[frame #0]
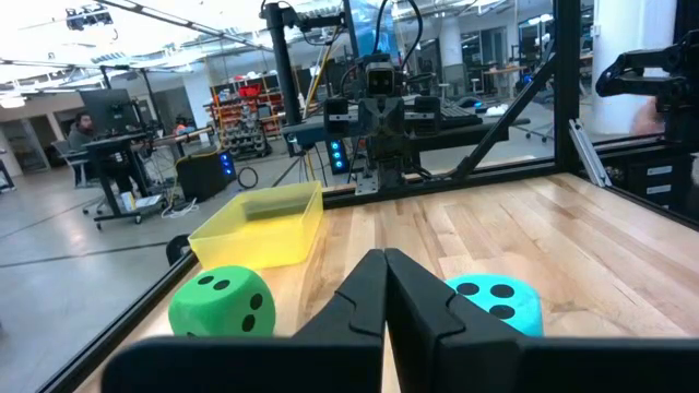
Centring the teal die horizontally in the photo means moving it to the left.
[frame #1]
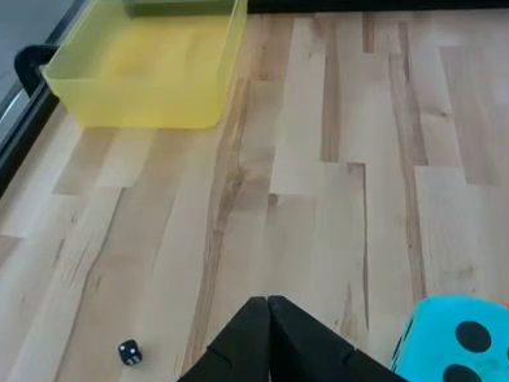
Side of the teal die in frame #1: right.
